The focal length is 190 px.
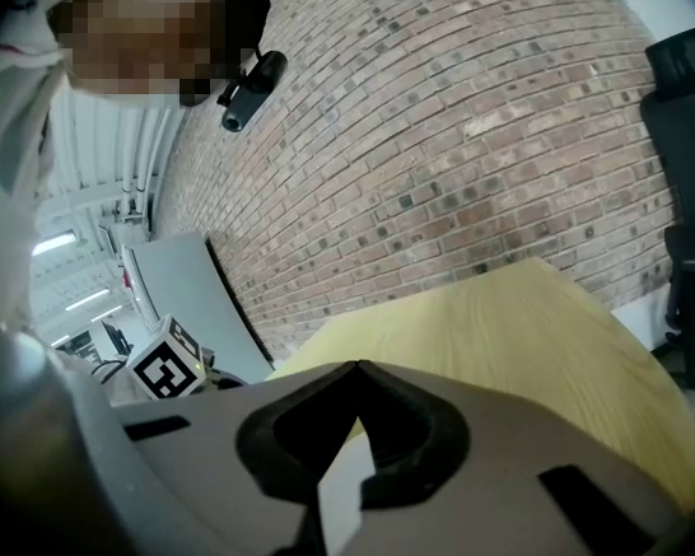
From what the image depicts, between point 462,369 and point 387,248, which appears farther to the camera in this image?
point 387,248

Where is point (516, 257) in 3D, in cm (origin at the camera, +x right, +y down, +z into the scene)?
(51.8, -5.5, 46.4)

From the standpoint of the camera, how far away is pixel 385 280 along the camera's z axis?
2.356 ft

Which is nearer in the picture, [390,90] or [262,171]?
[390,90]

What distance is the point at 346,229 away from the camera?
0.71 meters

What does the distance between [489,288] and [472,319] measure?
0.10 m

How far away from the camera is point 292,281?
0.97 m

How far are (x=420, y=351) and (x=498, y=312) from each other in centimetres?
13.7

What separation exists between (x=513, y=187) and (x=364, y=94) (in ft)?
1.84

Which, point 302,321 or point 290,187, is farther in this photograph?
point 302,321

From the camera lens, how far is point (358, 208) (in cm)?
65.8

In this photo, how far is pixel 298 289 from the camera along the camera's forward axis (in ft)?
3.18

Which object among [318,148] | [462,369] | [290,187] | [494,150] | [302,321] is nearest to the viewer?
[462,369]

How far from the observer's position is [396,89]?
0.43m

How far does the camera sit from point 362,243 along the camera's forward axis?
2.316 ft

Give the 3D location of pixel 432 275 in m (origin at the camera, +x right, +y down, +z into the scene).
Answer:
(0.292, -0.007, 0.622)

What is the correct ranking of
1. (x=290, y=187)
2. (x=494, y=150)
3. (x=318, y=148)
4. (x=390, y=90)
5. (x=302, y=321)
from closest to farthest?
(x=494, y=150), (x=390, y=90), (x=318, y=148), (x=290, y=187), (x=302, y=321)

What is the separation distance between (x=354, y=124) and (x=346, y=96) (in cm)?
11.7

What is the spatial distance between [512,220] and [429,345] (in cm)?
47.7

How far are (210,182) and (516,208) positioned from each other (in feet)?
5.24

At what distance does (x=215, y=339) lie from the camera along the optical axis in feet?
3.67

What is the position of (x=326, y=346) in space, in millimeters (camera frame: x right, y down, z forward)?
(-51, 166, 450)

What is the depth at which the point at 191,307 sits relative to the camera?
1.04 m
